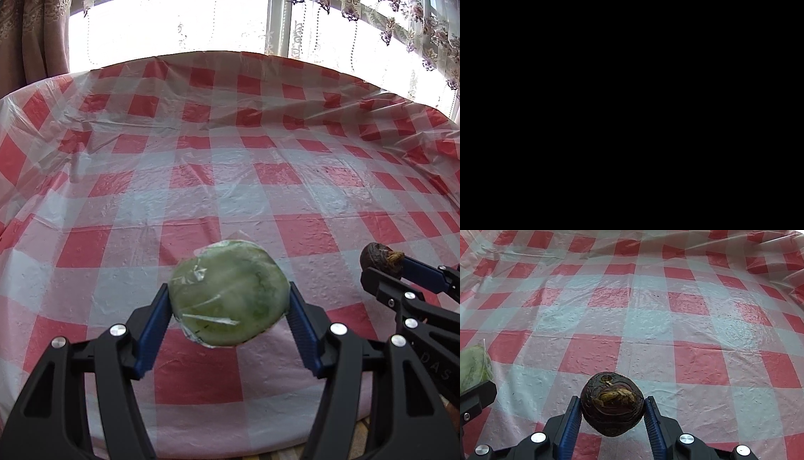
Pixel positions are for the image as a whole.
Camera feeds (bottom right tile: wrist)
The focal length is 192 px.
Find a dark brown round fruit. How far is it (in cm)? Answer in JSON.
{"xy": [613, 404], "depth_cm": 10.6}
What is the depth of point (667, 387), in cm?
16.4
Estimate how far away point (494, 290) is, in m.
0.332
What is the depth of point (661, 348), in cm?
19.6
